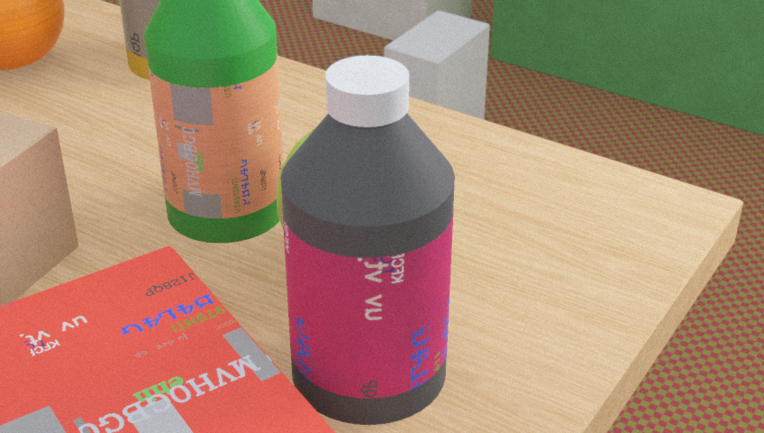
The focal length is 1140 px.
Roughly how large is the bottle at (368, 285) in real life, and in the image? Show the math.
True size ≈ 14.9 cm
Opposite edges: (368, 56), (368, 424)
Apparent size = 424 - 56 = 368 px
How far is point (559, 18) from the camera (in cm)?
249.9
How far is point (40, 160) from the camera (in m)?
0.517
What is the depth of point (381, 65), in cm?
41.4
